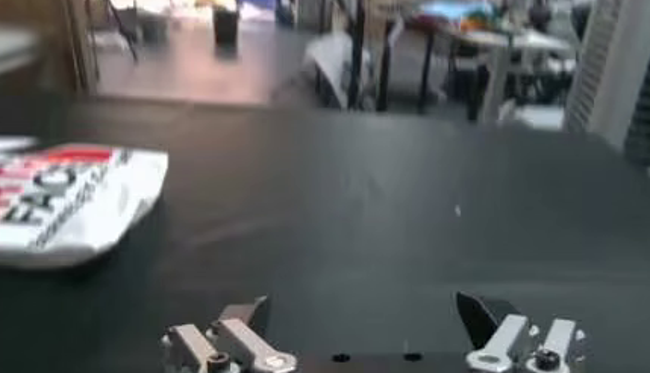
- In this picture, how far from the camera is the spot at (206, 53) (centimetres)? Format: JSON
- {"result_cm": 474.4}
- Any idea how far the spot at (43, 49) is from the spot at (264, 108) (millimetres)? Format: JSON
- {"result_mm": 807}
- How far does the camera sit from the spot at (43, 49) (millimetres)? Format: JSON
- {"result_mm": 1272}
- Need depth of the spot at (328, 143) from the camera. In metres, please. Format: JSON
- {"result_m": 0.683}
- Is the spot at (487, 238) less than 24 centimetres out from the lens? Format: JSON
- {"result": false}
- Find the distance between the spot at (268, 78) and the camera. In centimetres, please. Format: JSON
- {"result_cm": 412.9}
